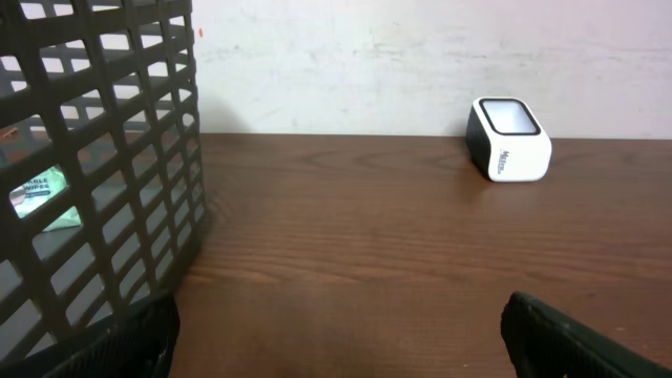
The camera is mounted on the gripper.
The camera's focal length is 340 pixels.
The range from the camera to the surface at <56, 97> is 14 cm.
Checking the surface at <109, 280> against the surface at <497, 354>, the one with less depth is the surface at <109, 280>.
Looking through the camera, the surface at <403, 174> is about 49 cm away.
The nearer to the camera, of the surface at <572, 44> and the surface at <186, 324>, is the surface at <186, 324>.
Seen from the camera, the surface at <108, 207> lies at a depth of 18 cm.
